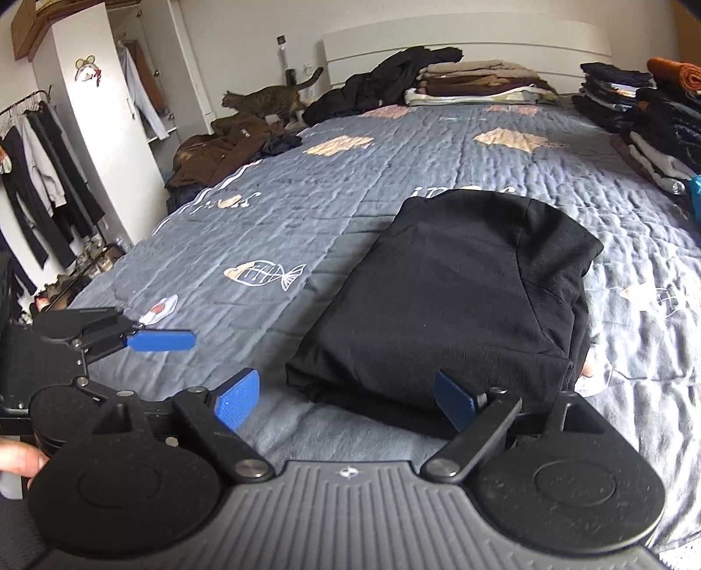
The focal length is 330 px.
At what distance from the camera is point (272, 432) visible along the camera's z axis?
0.843 ft

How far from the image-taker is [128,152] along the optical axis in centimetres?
147.8

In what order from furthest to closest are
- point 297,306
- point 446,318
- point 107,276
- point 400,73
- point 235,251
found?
point 400,73 > point 107,276 > point 235,251 > point 297,306 > point 446,318

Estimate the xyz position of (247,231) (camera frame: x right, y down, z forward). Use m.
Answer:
(-0.187, -0.122, 0.580)

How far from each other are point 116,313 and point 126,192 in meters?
1.897

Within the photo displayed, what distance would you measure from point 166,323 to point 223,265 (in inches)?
5.36

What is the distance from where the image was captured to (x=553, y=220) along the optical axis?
0.273 meters

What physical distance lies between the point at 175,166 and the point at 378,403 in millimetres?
1517

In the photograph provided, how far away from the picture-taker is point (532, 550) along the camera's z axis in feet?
0.108

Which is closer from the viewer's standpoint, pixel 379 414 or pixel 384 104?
pixel 379 414

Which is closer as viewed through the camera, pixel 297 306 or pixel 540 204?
pixel 540 204

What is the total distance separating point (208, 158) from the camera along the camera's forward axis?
1197 millimetres

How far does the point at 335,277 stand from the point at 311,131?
105.5 centimetres

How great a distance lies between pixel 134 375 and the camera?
1.155ft

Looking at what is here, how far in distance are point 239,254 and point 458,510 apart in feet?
1.724

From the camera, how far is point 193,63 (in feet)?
5.867

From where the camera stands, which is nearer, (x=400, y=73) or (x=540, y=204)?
(x=540, y=204)

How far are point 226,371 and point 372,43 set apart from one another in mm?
1855

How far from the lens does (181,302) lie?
0.452 m

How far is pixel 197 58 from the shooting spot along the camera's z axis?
1.787 m

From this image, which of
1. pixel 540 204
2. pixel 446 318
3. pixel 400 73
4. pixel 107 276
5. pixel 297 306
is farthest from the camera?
pixel 400 73

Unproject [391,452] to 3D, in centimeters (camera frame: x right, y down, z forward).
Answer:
(3.1, 11.4, 22.3)

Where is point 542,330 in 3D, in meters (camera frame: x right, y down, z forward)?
(0.134, 0.022, 0.199)
